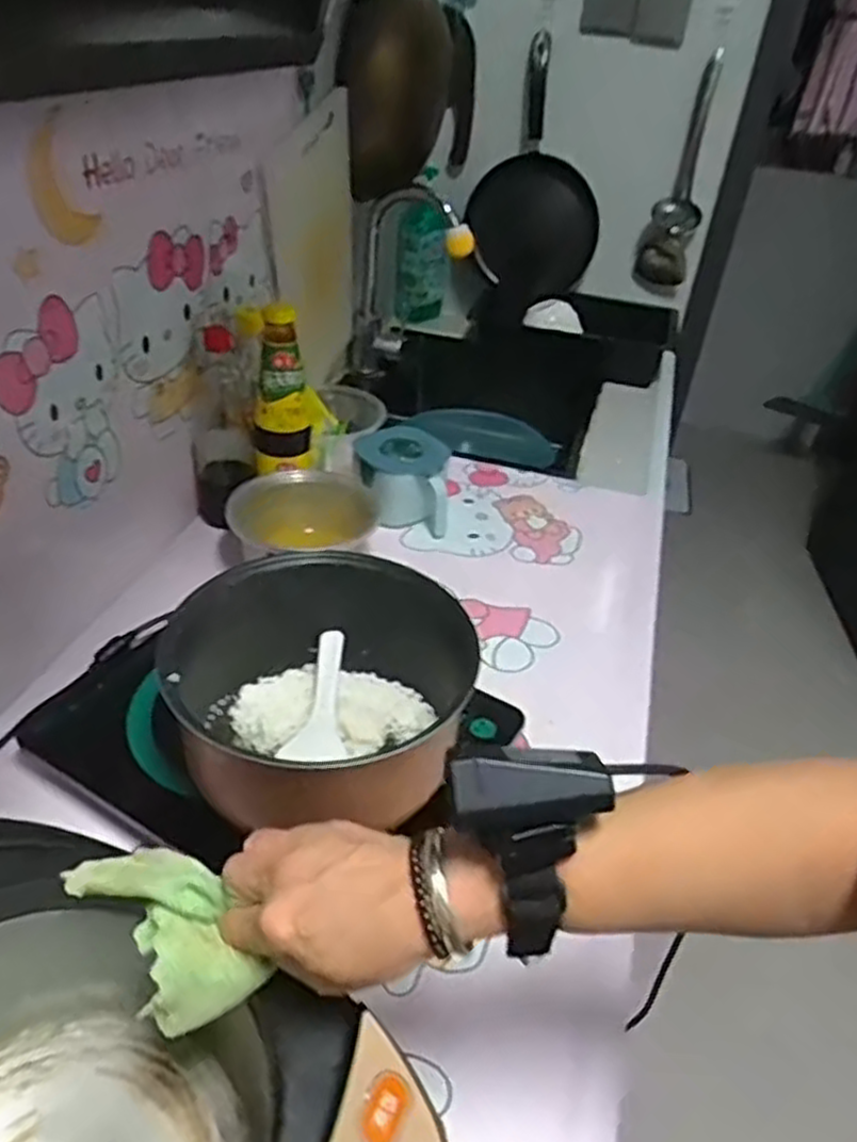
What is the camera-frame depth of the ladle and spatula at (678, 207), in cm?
133.1
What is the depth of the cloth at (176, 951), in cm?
40.1
